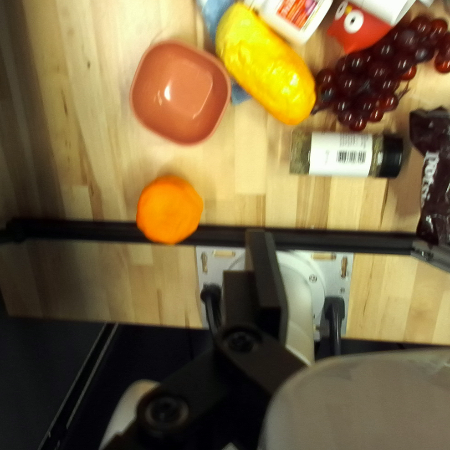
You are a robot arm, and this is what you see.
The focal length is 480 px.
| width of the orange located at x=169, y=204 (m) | 0.069 |
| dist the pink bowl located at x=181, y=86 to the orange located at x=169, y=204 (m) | 0.120 |
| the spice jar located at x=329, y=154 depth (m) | 0.466 |
